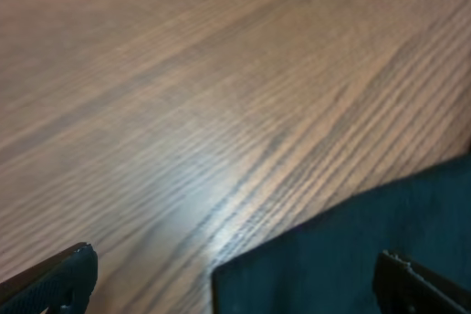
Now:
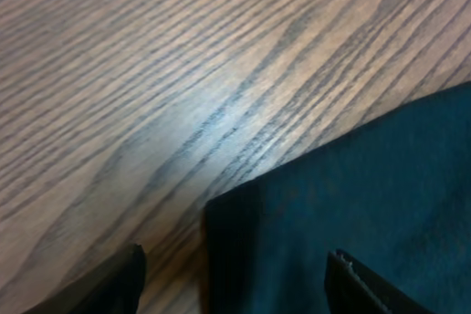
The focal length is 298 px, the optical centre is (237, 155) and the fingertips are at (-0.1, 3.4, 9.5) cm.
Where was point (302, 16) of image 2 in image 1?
[280, 133]
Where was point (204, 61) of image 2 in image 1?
[213, 165]
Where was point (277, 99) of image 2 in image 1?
[263, 191]
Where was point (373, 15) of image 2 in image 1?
[329, 132]
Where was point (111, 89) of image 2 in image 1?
[147, 185]
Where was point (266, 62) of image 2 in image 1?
[255, 165]
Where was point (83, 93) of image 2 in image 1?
[127, 188]
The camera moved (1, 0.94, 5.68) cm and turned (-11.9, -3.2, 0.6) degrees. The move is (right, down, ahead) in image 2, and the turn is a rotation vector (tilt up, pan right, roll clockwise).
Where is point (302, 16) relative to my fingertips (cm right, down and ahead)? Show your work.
Match in image 1: (280, 133)
Lens distortion: small
Corrected for the turn = (280, 133) rotated by (11.9, 3.2, -0.6) degrees = (299, 68)
Disparity in y = 68 - 16 = 52 px
Pixels from centre = 68 - 155 = -87 px
Depth = (focal length * move down - pixels from centre * move ahead) / disparity = (298 * 0.94 - (-87) * 5.68) / 52 = (280.12 - (-494.16)) / 52 = 774.28 / 52 = 14.9 cm
Right of the camera = (x - centre x) * depth / focal length = (302 - 237) * 14.9 / 298 = 3.2 cm
Down from the camera = (y - centre y) * depth / focal length = (16 - 155) * 14.9 / 298 = -6.9 cm
Offset = (right, down, depth) - fingertips = (3.2, -6.9, 14.9) - (-0.1, 3.4, 9.5) = (3.3, -10.3, 5.4) cm
Between the fingers? no
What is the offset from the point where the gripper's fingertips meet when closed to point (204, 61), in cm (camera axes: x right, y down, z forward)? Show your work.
Match in image 1: (213, 165)
Lens distortion: small
Corrected for the turn = (213, 165) rotated by (11.9, 3.2, -0.6) degrees = (229, 103)
Disparity in y = 103 - 61 = 42 px
Pixels from centre = 103 - 155 = -52 px
Depth = (focal length * move down - pixels from centre * move ahead) / disparity = (298 * 0.94 - (-52) * 5.68) / 42 = (280.12 - (-295.36)) / 42 = 575.48 / 42 = 13.7 cm
Right of the camera = (x - centre x) * depth / focal length = (204 - 237) * 13.7 / 298 = -1.5 cm
Down from the camera = (y - centre y) * depth / focal length = (61 - 155) * 13.7 / 298 = -4.3 cm
Offset = (right, down, depth) - fingertips = (-1.5, -4.3, 13.7) - (-0.1, 3.4, 9.5) = (-1.4, -7.7, 4.2) cm
Between the fingers? no
